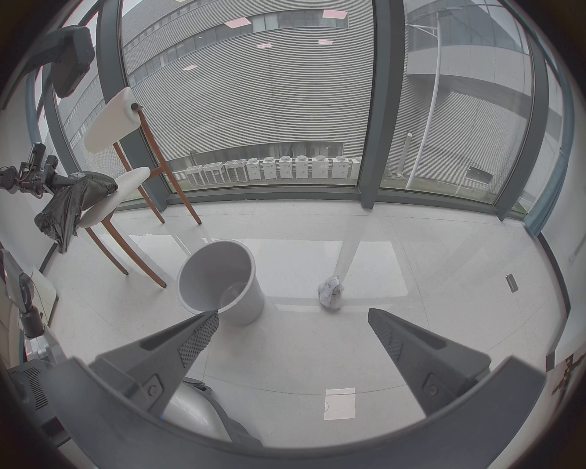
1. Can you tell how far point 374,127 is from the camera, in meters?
Its depth is about 0.61 m.
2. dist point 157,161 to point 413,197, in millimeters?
Best guess: 1752 mm.
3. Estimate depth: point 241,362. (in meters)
Estimated at 0.41 m.
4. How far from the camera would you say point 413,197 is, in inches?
Estimated at 32 in.
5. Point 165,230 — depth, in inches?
Approximately 32 in.
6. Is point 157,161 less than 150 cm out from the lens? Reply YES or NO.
YES.
